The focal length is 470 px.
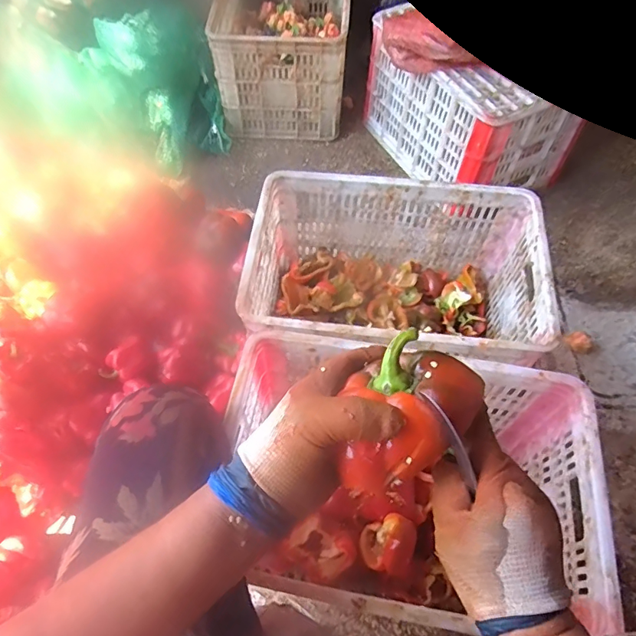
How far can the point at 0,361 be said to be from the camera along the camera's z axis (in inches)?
30.67

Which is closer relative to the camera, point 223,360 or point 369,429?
point 369,429

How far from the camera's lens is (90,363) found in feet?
2.899

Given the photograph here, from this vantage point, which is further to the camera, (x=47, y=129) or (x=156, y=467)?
(x=47, y=129)

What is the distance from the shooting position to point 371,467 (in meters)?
0.309

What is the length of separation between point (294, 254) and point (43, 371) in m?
0.580

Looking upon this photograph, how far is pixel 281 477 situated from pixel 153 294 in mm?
795

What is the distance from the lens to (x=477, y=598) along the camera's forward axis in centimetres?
28.6

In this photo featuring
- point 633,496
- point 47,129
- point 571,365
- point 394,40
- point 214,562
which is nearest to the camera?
point 214,562

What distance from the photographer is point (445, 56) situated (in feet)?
3.530

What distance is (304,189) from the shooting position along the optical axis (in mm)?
947

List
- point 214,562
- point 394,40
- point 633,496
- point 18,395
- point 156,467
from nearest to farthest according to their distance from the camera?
point 214,562
point 156,467
point 18,395
point 633,496
point 394,40

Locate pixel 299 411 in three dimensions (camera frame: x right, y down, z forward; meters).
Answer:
(-0.013, 0.065, 0.314)

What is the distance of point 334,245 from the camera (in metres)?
1.082

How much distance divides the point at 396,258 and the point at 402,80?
1.599 ft

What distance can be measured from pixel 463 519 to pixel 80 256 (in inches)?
41.15

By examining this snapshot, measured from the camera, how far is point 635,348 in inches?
41.60

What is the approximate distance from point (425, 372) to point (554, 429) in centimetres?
52.4

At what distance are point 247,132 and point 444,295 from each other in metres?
0.792

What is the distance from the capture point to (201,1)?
4.801 ft

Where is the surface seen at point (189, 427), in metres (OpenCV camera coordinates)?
(-0.124, 0.106, 0.438)

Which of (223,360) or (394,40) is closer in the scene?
(223,360)

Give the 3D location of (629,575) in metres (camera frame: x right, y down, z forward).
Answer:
(0.550, 0.457, 0.811)
